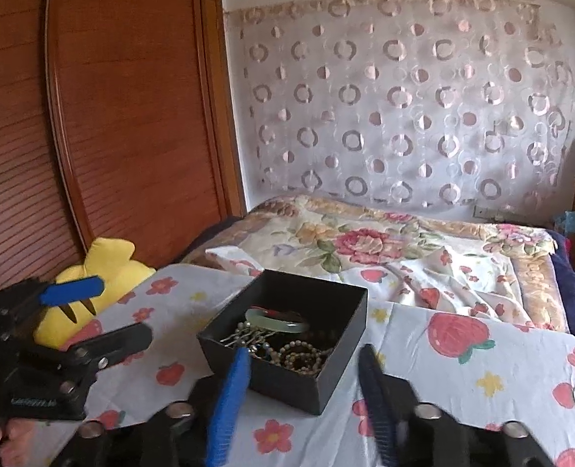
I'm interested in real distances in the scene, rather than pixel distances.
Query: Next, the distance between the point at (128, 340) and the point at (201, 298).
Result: 27.9 centimetres
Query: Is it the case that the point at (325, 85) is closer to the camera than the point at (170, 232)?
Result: no
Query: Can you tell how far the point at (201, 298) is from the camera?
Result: 42.5 centimetres
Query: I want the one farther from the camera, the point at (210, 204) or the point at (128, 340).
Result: the point at (210, 204)
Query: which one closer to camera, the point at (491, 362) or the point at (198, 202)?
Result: the point at (491, 362)
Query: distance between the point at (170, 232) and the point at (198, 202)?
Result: 20.3 centimetres
